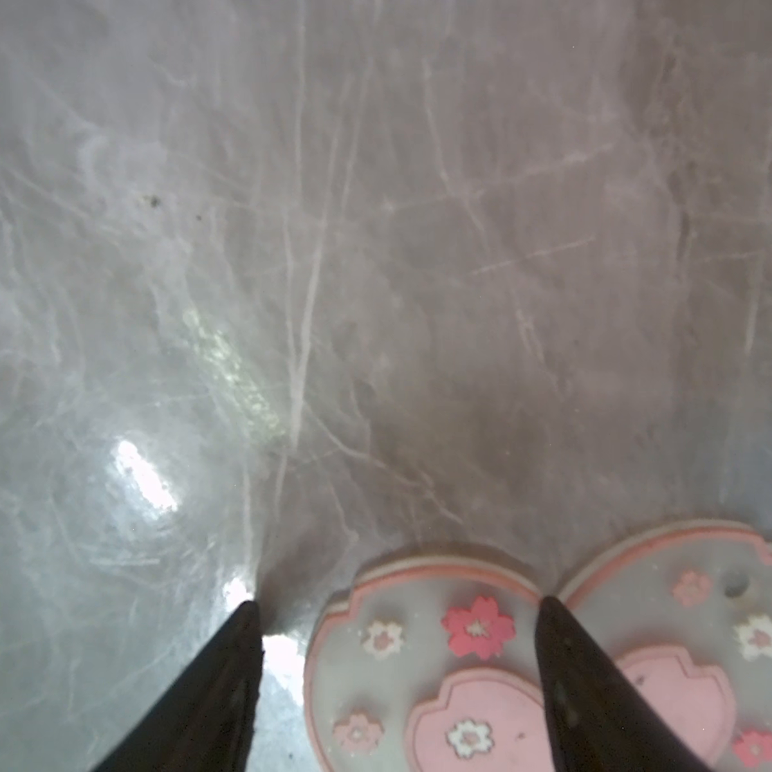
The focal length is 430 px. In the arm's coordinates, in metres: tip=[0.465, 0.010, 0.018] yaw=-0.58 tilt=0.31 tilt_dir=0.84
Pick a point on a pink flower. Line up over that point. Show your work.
Pink flower: pixel (480, 628)
Where the gripper would land: (401, 615)
Offset right in the picture ≈ 0.019 m
Offset up in the picture ≈ -0.003 m
Picture right, in the arm's axes = (cos(yaw), sin(yaw)) = (cos(-0.58), sin(-0.58)) = (0.836, -0.548)
Picture up, in the arm's axes = (-sin(yaw), cos(yaw)) = (0.548, 0.836)
Move = offset right × picture right + offset up × picture up = 0.019 × (0.836, -0.548) + (-0.003) × (0.548, 0.836) = (0.014, -0.013) m
Target = tip + move = (0.465, 0.010) + (0.014, -0.013) = (0.479, -0.003) m
Distance to move = √(0.014² + (-0.013)²) = 0.019 m
Lined up to begin with (within 0.02 m)? 0.019 < 0.02, so yes
